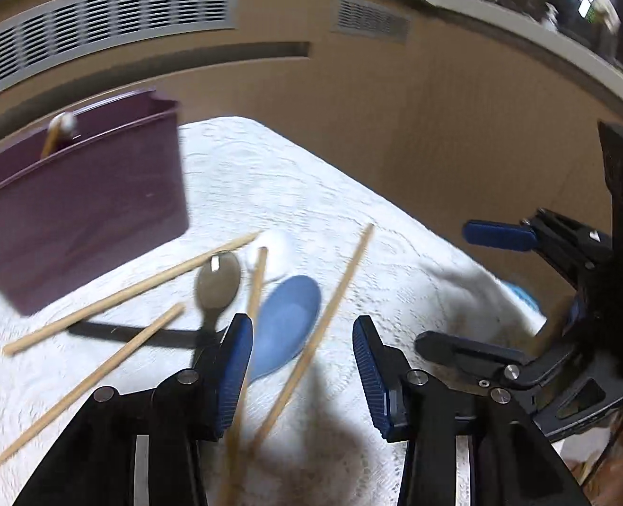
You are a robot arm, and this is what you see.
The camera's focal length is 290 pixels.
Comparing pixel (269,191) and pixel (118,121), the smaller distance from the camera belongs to pixel (118,121).
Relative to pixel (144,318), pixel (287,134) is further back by 34.0 centimeters.
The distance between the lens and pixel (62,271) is 15.1 centimeters.
